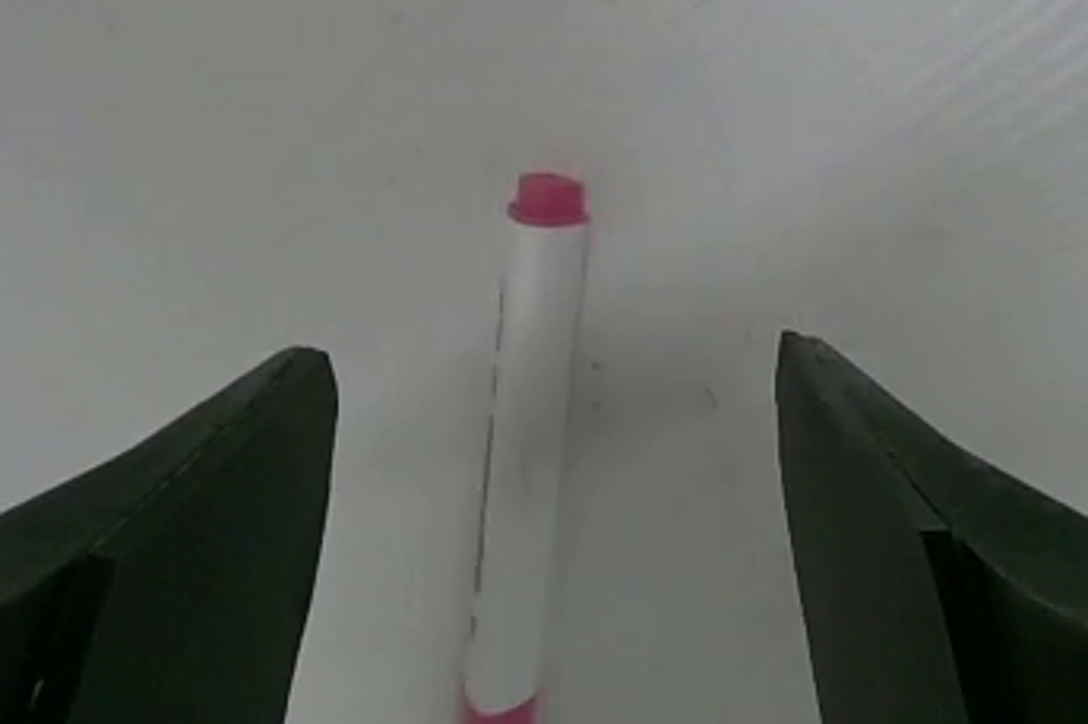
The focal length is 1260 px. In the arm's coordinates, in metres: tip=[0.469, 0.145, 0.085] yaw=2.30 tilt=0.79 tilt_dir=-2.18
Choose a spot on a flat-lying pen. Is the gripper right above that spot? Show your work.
Flat-lying pen: at (520, 520)
Going straight down, the gripper lands at: (653, 281)
Offset right in the image ≈ -0.024 m
Offset up in the image ≈ -0.044 m
Image right, in the arm's axes = (cos(yaw), sin(yaw)) = (cos(2.30), sin(2.30)) = (-0.666, 0.746)
Image up, in the arm's axes = (-sin(yaw), cos(yaw)) = (-0.746, -0.666)
Move = offset right × image right + offset up × image up = -0.024 × (-0.666, 0.746) + (-0.044) × (-0.746, -0.666) = (0.049, 0.011) m
New position = tip + move = (0.469, 0.145) + (0.049, 0.011) = (0.518, 0.156) m
Distance to move = √(0.049² + 0.011²) = 0.050 m
Lined up (within 0.02 m)? 0.050 ≥ 0.02, so no
